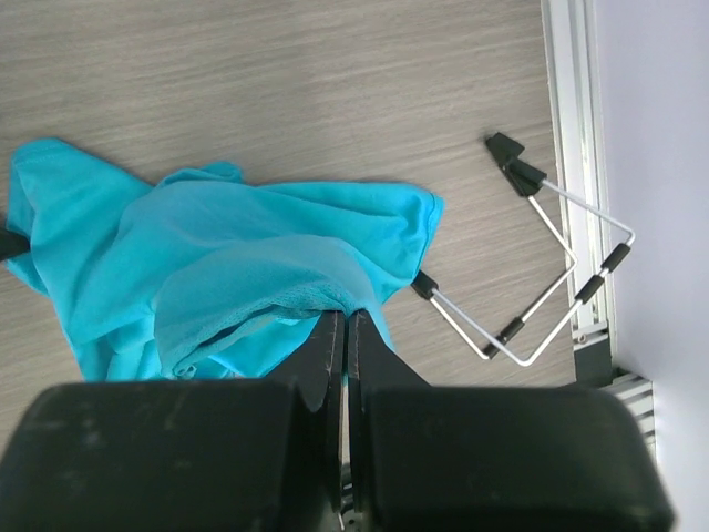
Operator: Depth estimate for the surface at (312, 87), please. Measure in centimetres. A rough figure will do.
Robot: Roughly 38 centimetres.
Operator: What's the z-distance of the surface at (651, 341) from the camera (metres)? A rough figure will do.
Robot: Roughly 0.52 metres.
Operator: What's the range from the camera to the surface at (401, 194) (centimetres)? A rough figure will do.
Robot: Roughly 40 centimetres.
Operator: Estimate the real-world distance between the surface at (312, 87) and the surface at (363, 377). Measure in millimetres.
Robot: Roughly 343 millimetres.
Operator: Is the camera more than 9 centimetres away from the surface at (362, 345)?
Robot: Yes.
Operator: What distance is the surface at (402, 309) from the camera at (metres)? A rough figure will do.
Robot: Roughly 0.44 metres.
